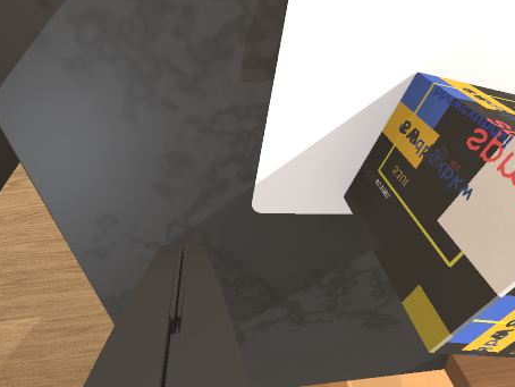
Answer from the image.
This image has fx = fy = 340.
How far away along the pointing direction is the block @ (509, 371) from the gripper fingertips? Approx. 0.06 m
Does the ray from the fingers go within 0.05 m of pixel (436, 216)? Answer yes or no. No
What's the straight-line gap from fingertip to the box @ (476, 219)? Approx. 0.10 m
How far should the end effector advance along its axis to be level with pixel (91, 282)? Approx. 0.06 m
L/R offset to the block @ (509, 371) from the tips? Right: 0.28 m
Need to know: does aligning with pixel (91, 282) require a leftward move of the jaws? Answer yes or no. Yes
